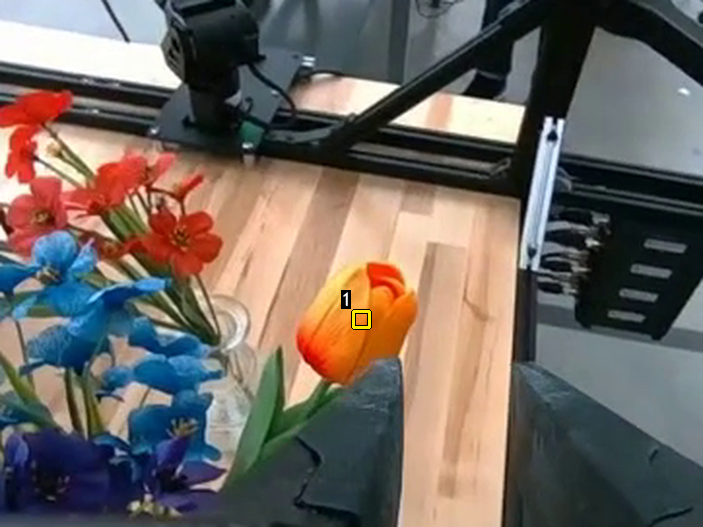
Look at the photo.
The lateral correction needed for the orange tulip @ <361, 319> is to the left.
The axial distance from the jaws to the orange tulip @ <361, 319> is 8 cm.
